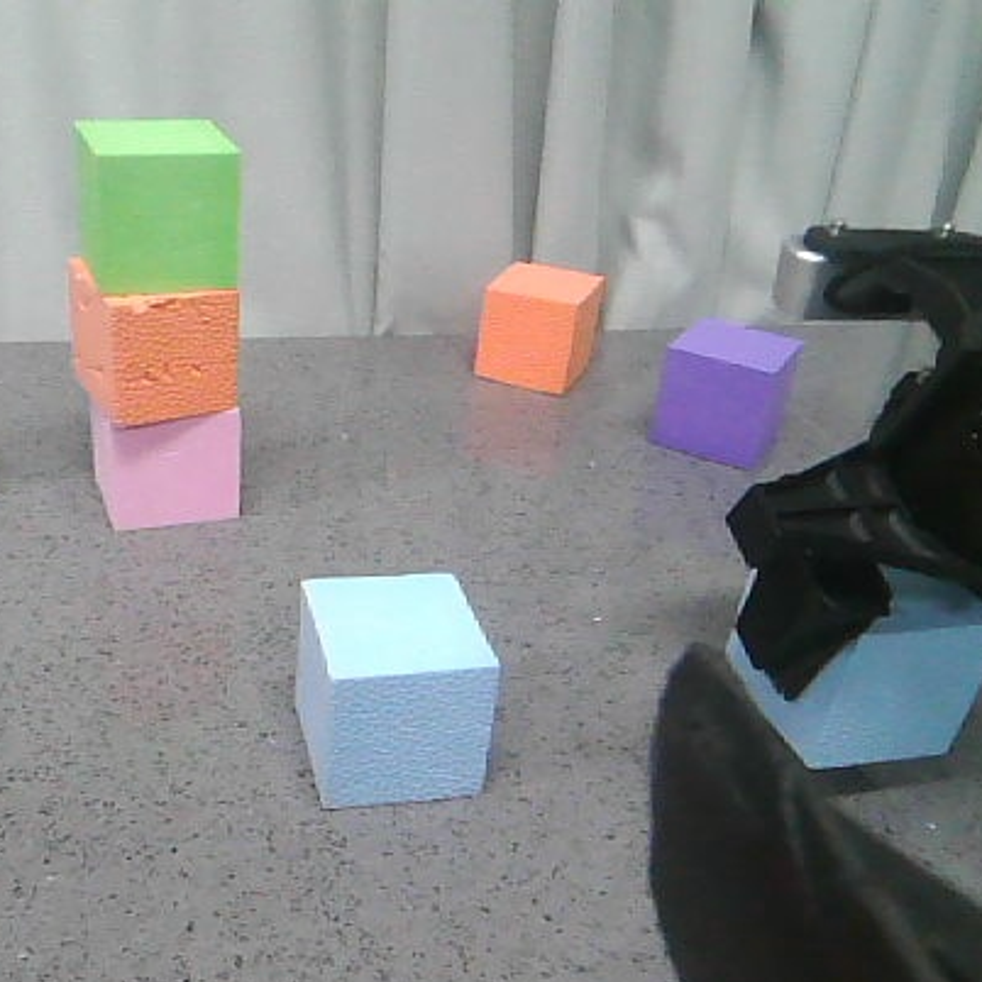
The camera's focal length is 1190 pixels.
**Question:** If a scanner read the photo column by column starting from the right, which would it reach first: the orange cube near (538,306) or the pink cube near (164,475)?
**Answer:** the orange cube

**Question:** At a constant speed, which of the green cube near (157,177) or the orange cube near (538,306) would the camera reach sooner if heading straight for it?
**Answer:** the green cube

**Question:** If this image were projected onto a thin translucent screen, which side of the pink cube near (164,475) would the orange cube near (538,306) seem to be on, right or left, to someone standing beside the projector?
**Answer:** right

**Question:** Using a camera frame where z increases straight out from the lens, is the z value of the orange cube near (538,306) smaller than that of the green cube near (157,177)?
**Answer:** no

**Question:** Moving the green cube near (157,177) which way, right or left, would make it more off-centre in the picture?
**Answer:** left

